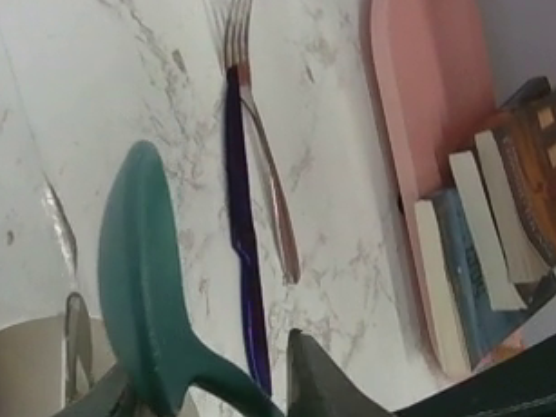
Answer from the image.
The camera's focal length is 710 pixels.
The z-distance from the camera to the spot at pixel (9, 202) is thirty-three centimetres.
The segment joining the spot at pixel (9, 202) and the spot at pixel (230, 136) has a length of sixteen centimetres.
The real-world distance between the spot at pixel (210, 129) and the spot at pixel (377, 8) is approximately twenty centimetres.
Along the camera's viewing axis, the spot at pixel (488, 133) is fifty-seven centimetres out.
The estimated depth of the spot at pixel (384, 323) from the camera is fifty-eight centimetres.
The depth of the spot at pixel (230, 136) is forty-five centimetres.
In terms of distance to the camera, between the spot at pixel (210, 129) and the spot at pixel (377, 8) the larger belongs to the spot at pixel (377, 8).
